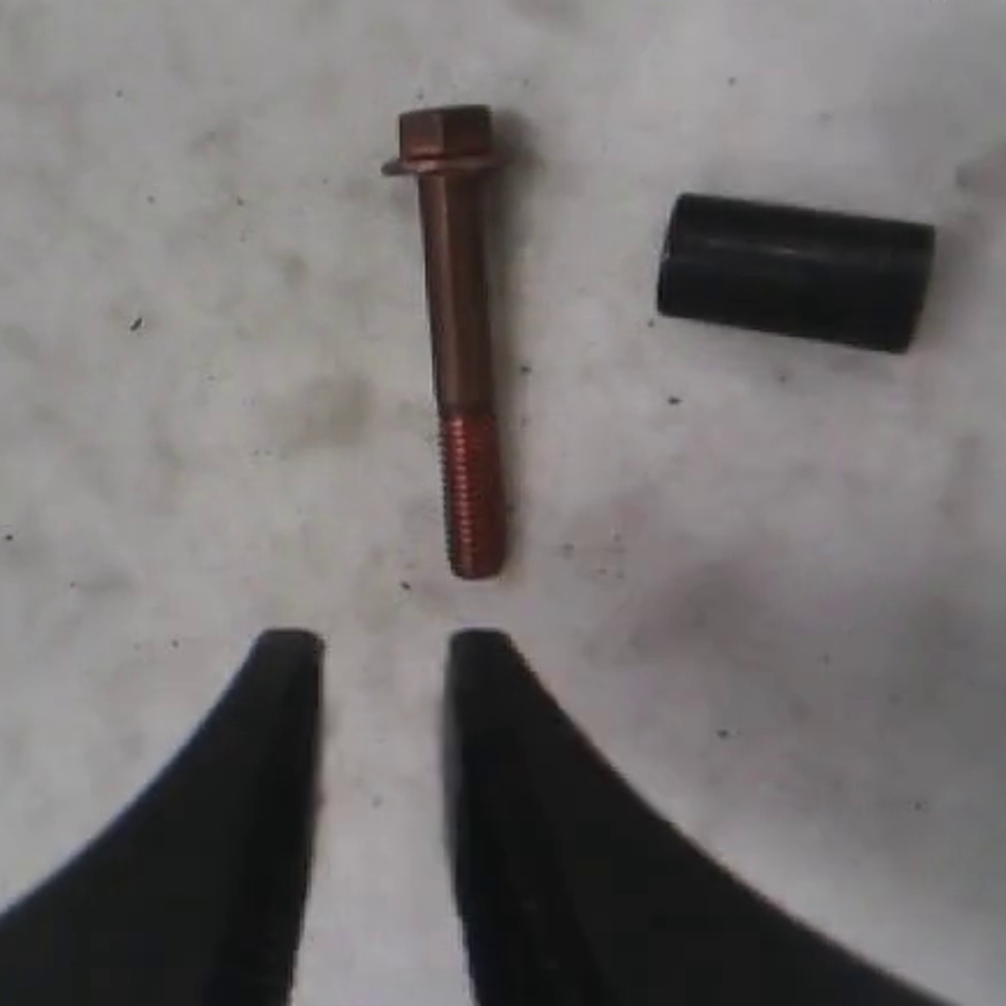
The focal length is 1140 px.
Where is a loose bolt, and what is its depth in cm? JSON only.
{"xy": [456, 356], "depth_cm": 17.4}
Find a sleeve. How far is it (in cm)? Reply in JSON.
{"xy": [798, 275], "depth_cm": 15.2}
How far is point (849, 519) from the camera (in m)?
0.167
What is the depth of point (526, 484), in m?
0.184
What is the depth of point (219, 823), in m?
0.079
